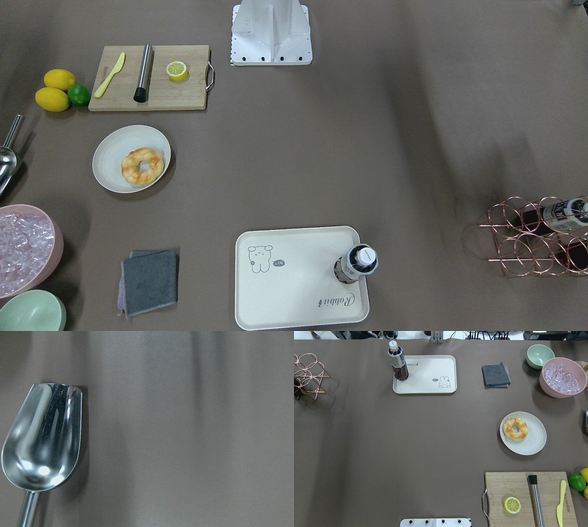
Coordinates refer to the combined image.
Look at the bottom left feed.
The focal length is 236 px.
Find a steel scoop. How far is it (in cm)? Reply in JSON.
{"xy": [43, 446], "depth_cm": 28.6}
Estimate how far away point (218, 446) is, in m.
0.305
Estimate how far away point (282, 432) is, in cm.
29.8
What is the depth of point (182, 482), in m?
0.308
